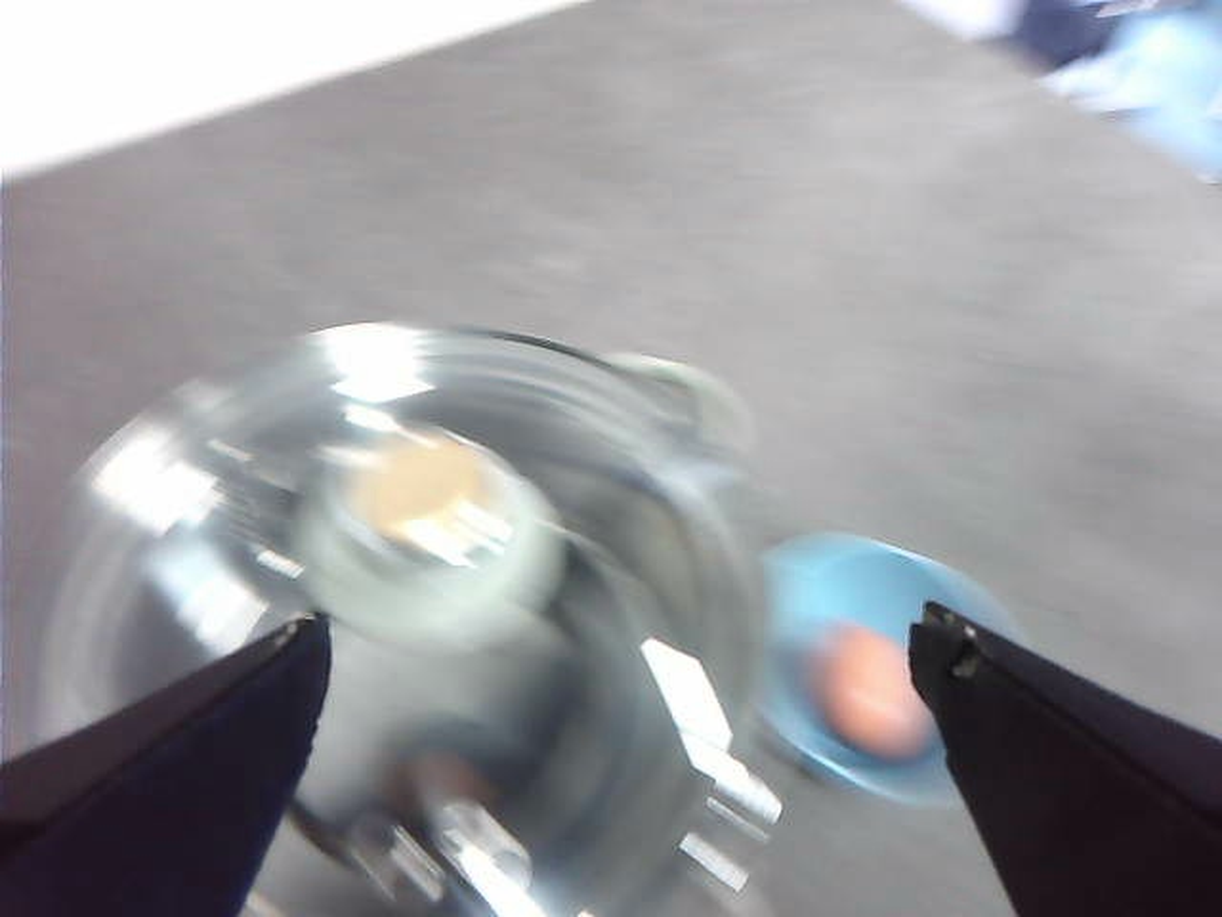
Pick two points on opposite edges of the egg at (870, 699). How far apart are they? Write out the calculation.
True span: about 6.7 cm
Opposite edges: (834, 626), (901, 760)
Span in the image = sqrt((901 - 834)^2 + (760 - 626)^2) = 150 px
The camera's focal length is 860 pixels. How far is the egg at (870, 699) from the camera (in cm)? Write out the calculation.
Distance = focal length * true span / span in the image = 860 * 6.7 / 150 = 38.4 cm
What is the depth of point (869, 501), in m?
0.501
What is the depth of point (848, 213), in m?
0.663
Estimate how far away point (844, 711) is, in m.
0.387
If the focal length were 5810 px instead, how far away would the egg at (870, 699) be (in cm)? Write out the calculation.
Distance = focal length * true span / span in the image = 5810 * 6.7 / 150 = 259.5 cm
